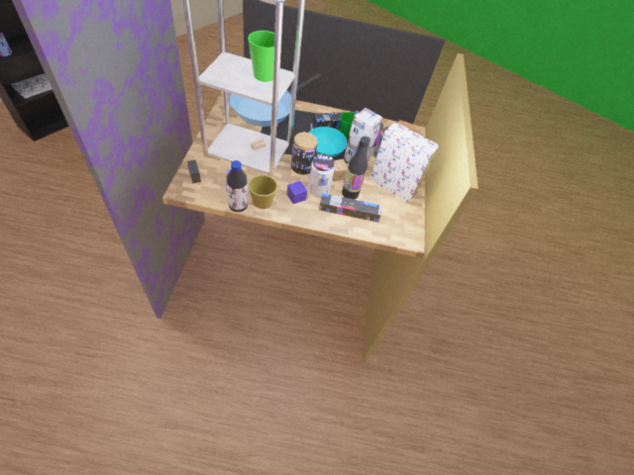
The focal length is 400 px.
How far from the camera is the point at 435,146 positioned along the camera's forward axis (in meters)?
1.21

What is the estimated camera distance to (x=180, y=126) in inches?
68.02

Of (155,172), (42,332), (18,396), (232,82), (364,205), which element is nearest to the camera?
(232,82)

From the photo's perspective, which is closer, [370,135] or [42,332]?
[370,135]

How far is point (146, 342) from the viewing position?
6.254ft

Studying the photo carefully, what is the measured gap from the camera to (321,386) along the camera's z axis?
1887 mm

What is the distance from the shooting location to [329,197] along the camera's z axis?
50.19 inches

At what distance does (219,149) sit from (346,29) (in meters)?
0.79

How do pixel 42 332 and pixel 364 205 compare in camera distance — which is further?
pixel 42 332

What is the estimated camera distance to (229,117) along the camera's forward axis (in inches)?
56.82

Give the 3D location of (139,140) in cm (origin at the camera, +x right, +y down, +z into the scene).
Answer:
(-61.9, -34.0, 139.2)

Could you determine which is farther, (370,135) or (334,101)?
(334,101)

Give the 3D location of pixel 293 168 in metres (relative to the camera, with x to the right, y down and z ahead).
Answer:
(-0.079, -0.234, 1.359)

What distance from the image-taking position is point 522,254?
252.8cm

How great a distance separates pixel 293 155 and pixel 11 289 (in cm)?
166.6

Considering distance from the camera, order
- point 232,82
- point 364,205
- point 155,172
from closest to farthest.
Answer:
1. point 232,82
2. point 364,205
3. point 155,172

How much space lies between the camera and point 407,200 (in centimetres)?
135.0

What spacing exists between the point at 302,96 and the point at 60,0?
118.1 cm

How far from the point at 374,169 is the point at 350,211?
0.19 m

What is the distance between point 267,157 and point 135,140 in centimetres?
45.5

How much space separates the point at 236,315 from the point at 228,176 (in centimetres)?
108.2

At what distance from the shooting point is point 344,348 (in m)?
2.01

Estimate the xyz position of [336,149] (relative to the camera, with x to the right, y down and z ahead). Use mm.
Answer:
(71, -320, 1460)
